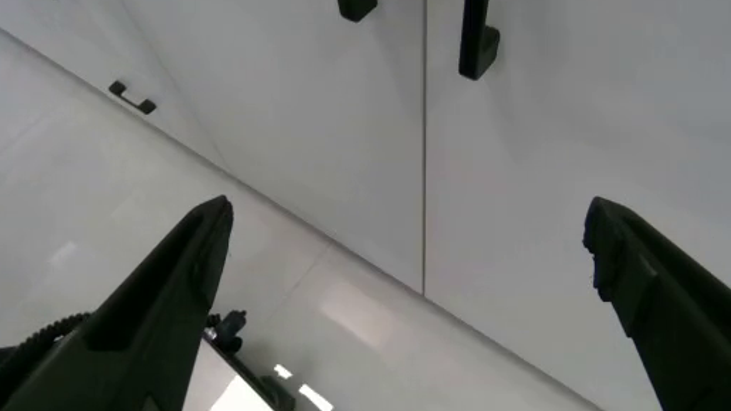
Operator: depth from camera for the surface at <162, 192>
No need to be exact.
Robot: ~93 cm.
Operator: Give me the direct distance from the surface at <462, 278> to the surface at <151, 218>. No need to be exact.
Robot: ~66 cm.
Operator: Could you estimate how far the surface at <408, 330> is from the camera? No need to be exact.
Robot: ~74 cm.
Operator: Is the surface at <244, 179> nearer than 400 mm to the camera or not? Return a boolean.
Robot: False
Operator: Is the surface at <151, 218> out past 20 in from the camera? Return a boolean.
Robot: True
